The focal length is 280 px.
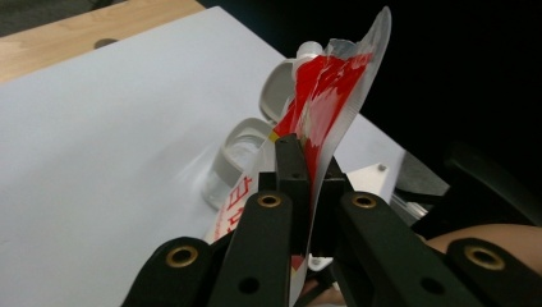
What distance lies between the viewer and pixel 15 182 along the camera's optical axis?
0.276 metres

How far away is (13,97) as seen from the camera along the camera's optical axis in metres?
0.319

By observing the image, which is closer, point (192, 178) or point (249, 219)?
point (249, 219)

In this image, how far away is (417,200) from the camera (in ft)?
4.847

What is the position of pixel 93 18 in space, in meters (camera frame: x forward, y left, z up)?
(0.457, 0.294, 0.225)

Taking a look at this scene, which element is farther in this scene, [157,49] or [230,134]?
[157,49]

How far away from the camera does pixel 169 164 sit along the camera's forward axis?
35.1 centimetres

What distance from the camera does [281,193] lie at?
0.078m

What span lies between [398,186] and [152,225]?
60.35 inches

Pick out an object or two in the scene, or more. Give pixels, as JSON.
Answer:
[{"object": "clear plastic jar", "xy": [239, 154]}]

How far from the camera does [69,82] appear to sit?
0.356 metres

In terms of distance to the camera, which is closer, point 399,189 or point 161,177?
point 161,177

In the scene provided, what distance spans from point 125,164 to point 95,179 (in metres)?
0.036

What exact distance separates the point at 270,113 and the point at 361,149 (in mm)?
262

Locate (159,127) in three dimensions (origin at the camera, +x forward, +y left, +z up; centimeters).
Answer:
(37.4, 15.1, 3.6)

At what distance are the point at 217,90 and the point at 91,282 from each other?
30.9cm

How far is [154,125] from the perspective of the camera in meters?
0.372

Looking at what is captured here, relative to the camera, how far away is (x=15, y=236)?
253mm
